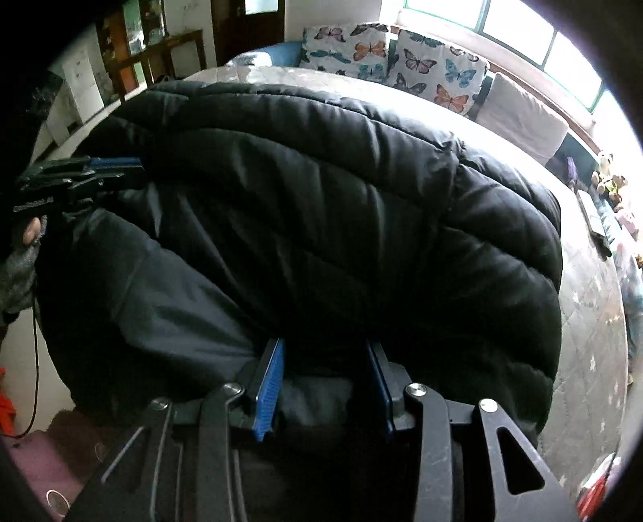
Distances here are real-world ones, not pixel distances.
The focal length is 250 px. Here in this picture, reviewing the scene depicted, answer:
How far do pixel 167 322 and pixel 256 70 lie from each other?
1.853ft

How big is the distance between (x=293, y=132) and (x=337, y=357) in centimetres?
11.3

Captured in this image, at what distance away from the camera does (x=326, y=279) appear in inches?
4.26

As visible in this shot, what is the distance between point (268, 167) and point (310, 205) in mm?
28

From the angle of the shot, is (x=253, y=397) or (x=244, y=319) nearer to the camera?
(x=253, y=397)

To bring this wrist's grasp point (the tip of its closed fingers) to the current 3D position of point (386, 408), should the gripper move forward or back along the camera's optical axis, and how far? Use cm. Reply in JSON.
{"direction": "back", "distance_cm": 6.0}

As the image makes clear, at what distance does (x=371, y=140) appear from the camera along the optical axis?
0.102 m

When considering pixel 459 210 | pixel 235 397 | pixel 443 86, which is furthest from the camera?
pixel 443 86

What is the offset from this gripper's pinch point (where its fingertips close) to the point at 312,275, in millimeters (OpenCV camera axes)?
(-6, -36, -21)

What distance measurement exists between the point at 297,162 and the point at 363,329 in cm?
8.4

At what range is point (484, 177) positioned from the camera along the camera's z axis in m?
0.100

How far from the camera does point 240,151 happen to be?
0.354 ft

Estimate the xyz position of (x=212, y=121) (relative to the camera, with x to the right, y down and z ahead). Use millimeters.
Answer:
(-65, -89, 113)

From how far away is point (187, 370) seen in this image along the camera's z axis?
83 mm

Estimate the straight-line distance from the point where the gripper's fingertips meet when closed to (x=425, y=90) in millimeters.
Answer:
1469

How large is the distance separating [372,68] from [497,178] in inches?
57.88

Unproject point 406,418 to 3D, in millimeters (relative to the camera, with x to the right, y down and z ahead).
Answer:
(26, 46, 66)

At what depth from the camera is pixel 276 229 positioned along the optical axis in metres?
0.109

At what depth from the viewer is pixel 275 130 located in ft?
0.352

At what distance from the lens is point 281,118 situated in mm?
106

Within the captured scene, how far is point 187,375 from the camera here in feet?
0.270

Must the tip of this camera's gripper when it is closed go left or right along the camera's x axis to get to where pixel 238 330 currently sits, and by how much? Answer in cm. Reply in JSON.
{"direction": "left", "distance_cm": 4.0}

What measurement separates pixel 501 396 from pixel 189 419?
126mm

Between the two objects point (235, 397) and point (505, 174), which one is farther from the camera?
point (505, 174)

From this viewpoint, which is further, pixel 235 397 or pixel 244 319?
pixel 244 319

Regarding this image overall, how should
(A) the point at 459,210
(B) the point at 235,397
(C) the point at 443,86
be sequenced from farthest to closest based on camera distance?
1. (C) the point at 443,86
2. (A) the point at 459,210
3. (B) the point at 235,397

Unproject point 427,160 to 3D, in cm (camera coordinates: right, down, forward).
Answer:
(4.9, -5.5, 10.2)
